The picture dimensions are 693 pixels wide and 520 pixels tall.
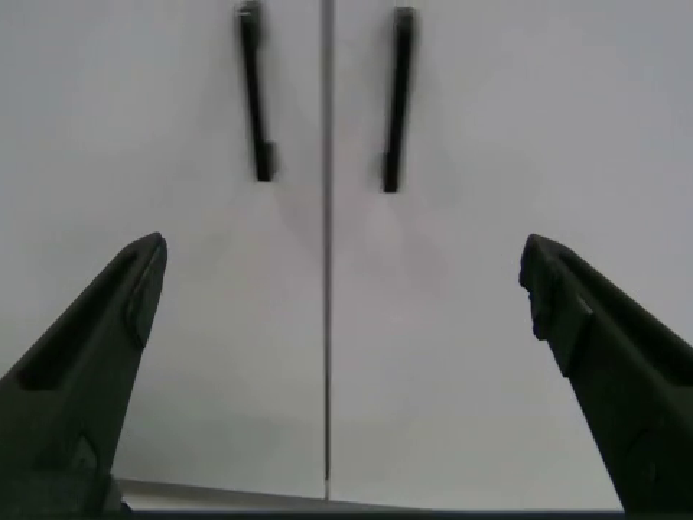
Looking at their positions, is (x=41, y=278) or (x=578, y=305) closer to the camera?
(x=578, y=305)

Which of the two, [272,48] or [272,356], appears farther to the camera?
[272,356]

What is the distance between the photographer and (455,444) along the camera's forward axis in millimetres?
473

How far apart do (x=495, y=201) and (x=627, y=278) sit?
10.8 cm

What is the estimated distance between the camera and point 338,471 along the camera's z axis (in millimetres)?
537

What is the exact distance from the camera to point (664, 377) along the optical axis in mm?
84

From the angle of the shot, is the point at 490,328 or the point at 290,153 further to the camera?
the point at 490,328

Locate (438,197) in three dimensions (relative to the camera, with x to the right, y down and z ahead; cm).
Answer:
(5.5, -3.8, 29.1)

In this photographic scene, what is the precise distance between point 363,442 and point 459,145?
338 millimetres

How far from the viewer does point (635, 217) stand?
0.949 ft

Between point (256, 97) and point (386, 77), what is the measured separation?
2.68 inches

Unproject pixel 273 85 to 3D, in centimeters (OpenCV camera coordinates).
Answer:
(-3.9, -9.2, 24.7)

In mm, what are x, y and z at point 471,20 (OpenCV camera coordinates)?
(58, -113, 225)

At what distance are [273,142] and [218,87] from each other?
0.139ft

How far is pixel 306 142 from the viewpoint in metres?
0.269

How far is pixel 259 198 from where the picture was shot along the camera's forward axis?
0.296 metres

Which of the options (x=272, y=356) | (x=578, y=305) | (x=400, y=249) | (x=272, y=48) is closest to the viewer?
(x=578, y=305)

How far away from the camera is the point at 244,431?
0.491 m

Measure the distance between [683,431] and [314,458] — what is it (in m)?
0.495

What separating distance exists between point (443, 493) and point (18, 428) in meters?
0.564

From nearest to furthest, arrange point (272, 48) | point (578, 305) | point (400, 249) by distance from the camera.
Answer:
point (578, 305) < point (272, 48) < point (400, 249)

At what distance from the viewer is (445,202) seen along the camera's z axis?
0.293 meters

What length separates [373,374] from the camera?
41.0 cm
